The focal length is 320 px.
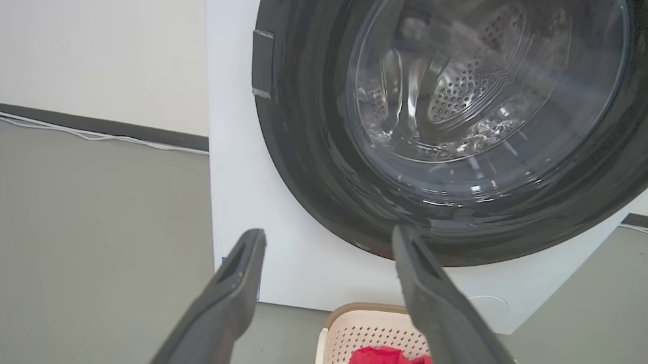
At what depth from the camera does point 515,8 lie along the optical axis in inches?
14.61

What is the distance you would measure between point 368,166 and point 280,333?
0.394 meters

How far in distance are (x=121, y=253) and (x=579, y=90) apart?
884 mm

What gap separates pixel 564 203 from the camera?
43.1 centimetres

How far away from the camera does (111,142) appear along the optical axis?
1094 mm

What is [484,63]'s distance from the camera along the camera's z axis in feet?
1.359

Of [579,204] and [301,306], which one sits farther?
[301,306]

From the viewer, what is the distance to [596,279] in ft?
2.966

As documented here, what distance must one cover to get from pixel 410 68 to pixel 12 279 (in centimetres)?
83.2

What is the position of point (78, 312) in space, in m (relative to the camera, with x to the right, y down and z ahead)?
(-0.466, 0.248, 0.595)

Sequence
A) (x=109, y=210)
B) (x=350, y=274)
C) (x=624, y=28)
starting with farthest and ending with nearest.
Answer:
(x=109, y=210) → (x=350, y=274) → (x=624, y=28)

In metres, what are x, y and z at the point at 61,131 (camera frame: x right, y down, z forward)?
(-0.863, -0.166, 1.085)

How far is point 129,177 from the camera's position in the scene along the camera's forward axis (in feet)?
3.134

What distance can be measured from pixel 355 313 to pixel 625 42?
50.4 cm

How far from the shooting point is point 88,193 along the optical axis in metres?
0.867

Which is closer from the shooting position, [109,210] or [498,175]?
[498,175]

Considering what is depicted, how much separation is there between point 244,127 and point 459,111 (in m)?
0.289

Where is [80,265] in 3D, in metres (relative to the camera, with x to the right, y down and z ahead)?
(-0.520, 0.178, 0.682)

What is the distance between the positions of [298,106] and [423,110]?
0.570ft

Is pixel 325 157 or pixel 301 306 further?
pixel 301 306

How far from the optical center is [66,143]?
3.401 feet

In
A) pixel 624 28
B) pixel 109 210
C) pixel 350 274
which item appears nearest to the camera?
pixel 624 28

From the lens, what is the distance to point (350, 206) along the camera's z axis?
1.547 ft
